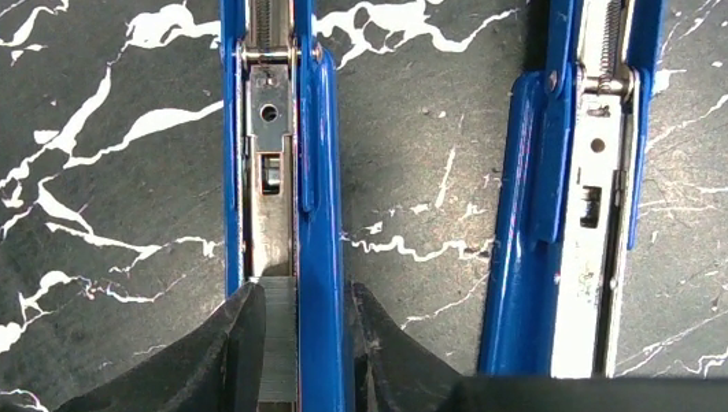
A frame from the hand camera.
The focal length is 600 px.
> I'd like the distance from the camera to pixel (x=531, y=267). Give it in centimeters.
16.5 cm.
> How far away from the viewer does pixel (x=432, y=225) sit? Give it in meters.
0.179 m.
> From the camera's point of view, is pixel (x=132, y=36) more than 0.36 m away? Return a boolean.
False
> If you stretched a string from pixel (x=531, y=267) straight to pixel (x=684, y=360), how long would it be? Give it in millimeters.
60 mm.
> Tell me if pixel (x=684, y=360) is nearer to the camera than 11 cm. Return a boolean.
False
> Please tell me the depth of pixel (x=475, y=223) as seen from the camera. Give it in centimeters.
17.9 cm.
